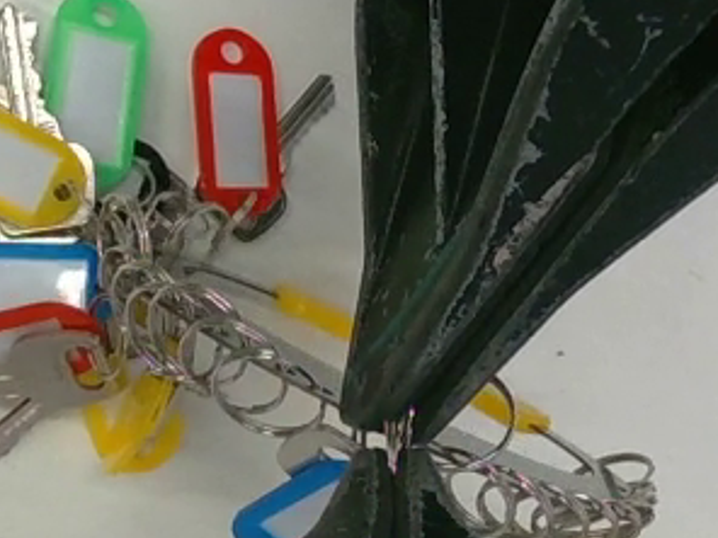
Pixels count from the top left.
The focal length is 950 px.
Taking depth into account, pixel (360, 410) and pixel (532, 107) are 0.06 metres apart.
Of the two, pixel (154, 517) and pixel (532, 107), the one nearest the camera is pixel (532, 107).
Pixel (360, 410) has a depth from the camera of 0.15 metres.
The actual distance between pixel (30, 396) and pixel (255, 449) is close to 0.06 metres.
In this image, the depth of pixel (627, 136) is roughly 0.12 metres.
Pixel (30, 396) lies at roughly 0.22 metres from the camera.
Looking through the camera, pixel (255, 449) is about 0.26 metres away.
